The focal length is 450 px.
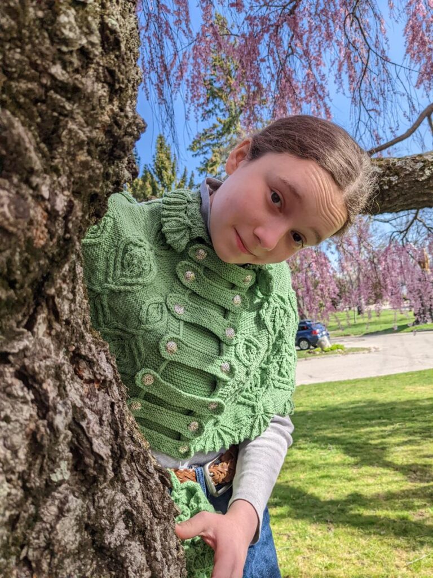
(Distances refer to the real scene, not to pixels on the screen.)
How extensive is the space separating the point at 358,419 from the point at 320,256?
2.47 meters

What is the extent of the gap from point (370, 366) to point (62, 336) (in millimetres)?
11798

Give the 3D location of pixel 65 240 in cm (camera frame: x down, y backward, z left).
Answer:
(-6, -58, 20)

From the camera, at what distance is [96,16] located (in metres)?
0.55

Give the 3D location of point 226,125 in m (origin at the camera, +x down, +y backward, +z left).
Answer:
(-4.51, -12.45, -0.27)

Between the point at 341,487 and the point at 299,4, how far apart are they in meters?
4.39

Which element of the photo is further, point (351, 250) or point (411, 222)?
point (351, 250)

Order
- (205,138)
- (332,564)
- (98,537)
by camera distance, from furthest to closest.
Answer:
1. (205,138)
2. (332,564)
3. (98,537)

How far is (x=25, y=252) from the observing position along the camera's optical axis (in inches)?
20.6

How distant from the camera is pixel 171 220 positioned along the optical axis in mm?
1162

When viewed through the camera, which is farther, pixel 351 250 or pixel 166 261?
pixel 351 250

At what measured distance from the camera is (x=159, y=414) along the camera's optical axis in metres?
1.14

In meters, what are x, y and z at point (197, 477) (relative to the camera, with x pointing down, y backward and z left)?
(0.51, -1.23, 0.05)

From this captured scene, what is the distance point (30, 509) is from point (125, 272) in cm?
60

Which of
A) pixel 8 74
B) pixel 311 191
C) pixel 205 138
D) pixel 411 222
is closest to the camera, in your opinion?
pixel 8 74

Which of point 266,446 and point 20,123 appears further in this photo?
point 266,446

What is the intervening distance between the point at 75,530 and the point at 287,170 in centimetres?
87

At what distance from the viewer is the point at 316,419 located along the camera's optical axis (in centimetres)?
692

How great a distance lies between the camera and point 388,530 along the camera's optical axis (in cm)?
337

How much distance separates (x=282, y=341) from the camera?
135cm

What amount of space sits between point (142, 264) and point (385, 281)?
6.86 m

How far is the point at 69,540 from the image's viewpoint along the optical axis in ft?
2.01

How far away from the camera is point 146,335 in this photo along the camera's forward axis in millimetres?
1082
